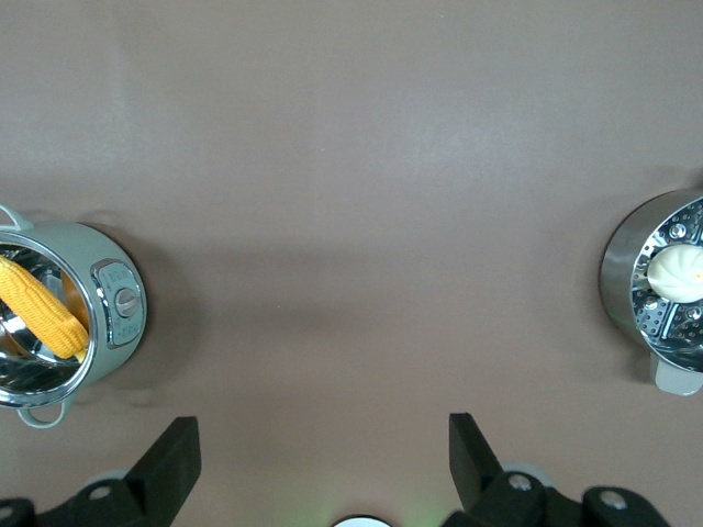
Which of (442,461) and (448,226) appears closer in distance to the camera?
(448,226)

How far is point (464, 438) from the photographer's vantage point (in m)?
0.131

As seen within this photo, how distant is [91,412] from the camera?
708mm

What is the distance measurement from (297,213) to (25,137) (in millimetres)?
426

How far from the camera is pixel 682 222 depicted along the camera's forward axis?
0.575 metres

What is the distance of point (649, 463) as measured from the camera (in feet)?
2.116

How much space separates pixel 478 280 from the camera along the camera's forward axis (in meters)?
0.615

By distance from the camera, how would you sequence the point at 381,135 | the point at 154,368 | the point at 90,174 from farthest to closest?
the point at 154,368
the point at 90,174
the point at 381,135

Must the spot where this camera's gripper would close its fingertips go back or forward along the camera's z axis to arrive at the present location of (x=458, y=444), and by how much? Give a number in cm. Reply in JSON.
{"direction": "back", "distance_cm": 2.6}

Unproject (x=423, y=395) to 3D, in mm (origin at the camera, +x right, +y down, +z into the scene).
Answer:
(107, 201, 654)

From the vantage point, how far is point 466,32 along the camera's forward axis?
55.7 cm

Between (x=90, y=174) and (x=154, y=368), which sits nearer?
(x=90, y=174)

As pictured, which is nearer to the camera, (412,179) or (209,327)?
(412,179)

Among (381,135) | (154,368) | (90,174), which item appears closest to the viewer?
(381,135)

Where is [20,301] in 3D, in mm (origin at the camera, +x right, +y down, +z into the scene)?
(-441, 48, 557)

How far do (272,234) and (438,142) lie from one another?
0.270 meters

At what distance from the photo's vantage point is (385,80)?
576 millimetres

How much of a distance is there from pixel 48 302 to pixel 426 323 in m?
0.530

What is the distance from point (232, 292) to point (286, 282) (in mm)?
86

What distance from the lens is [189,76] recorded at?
1.957 ft

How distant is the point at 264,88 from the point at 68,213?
360 mm

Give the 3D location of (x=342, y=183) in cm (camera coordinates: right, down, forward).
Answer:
(-1.7, -11.6, 60.6)

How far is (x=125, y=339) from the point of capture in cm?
58.6

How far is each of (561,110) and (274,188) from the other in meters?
0.408

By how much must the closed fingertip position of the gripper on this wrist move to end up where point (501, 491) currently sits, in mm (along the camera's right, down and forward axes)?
(47, -4, -61)

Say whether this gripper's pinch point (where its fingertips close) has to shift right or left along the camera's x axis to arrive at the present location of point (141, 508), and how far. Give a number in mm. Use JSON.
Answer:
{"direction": "left", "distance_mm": 42}

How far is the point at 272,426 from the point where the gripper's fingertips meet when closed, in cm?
57.0
